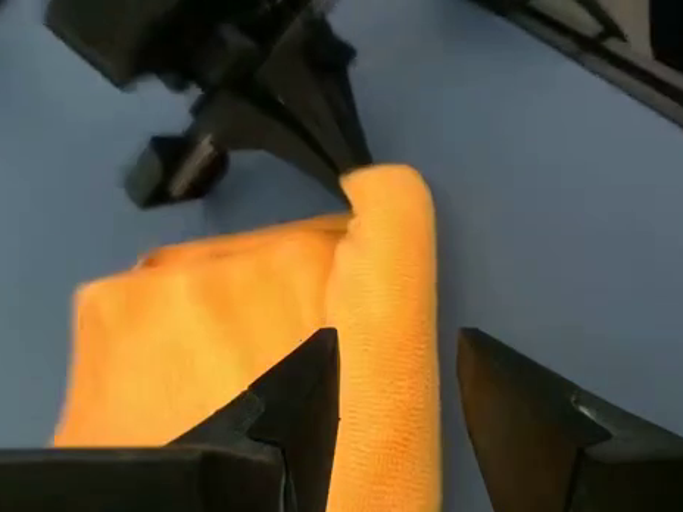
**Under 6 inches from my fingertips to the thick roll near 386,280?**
Yes

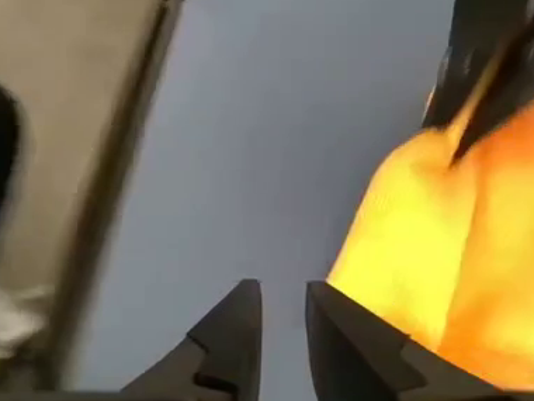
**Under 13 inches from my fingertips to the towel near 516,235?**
Yes

